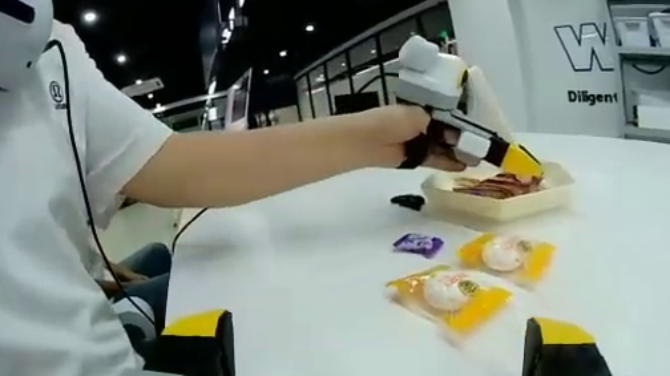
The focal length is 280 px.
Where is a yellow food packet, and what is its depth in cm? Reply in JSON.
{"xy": [443, 292], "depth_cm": 16.4}
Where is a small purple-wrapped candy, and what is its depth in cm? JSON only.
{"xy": [419, 245], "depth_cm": 25.3}
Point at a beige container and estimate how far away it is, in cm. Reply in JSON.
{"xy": [556, 193], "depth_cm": 26.2}
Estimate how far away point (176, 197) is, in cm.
26.4
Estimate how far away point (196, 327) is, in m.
0.079
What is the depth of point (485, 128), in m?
0.287
